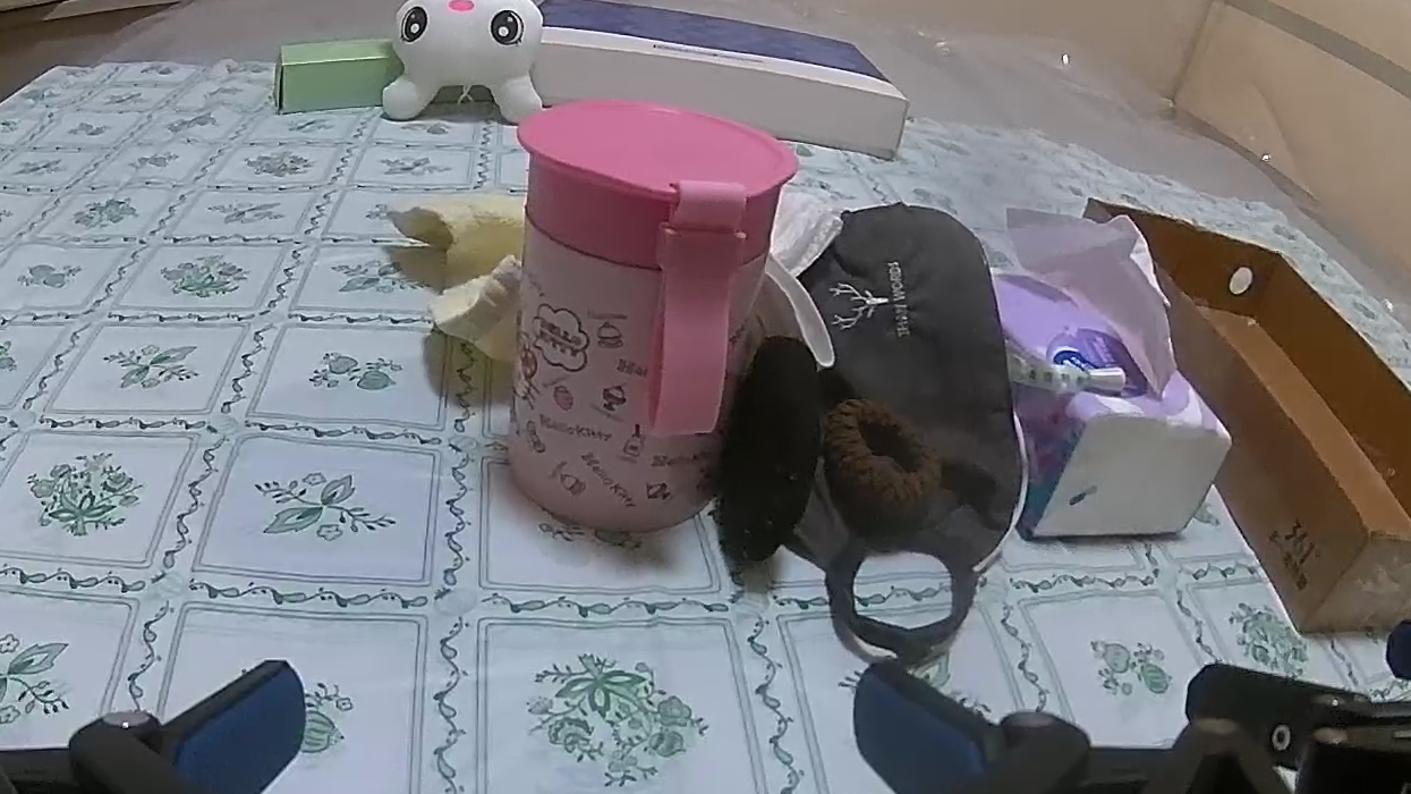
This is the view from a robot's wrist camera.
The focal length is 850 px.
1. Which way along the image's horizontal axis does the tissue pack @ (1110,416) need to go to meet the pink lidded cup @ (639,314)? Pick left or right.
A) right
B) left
B)
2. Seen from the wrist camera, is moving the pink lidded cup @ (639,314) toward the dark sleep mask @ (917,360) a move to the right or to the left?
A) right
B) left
A)
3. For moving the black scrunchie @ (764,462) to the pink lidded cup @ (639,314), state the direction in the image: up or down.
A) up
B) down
A)
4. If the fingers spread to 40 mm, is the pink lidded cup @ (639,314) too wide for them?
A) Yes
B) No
A)
